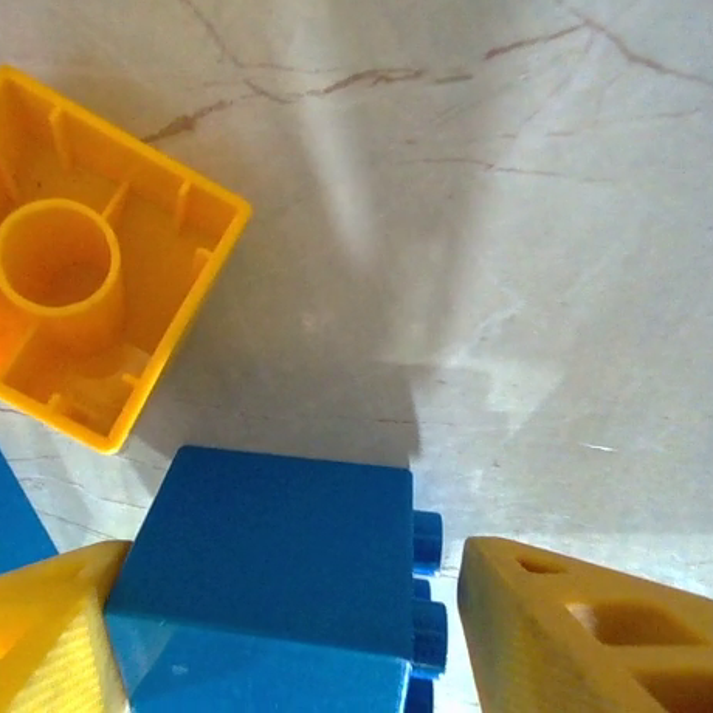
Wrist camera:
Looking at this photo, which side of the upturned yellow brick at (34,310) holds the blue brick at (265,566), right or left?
Right.
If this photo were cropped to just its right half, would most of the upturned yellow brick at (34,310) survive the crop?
No.
